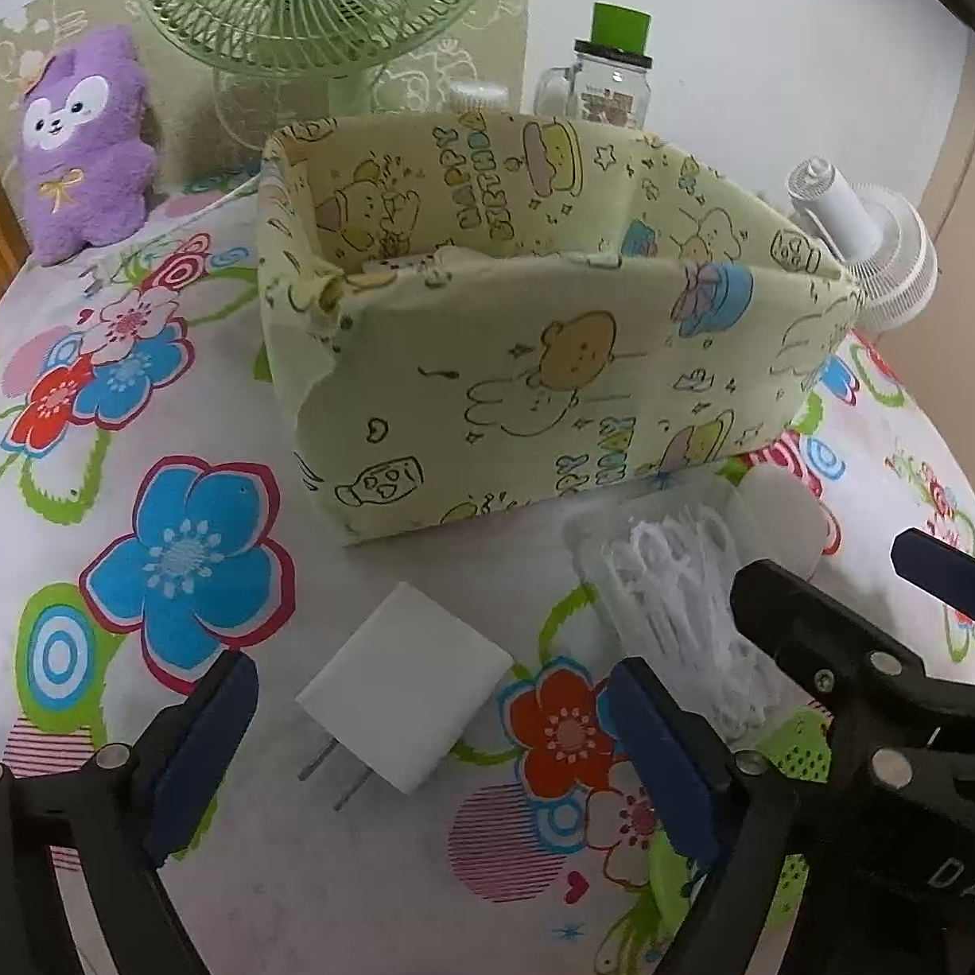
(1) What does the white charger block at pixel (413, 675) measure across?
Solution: Something like 38 millimeters.
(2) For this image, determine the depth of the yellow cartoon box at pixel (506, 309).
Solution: I'd estimate 87 millimeters.
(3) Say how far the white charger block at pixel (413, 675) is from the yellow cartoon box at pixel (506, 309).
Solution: Roughly 90 millimeters.
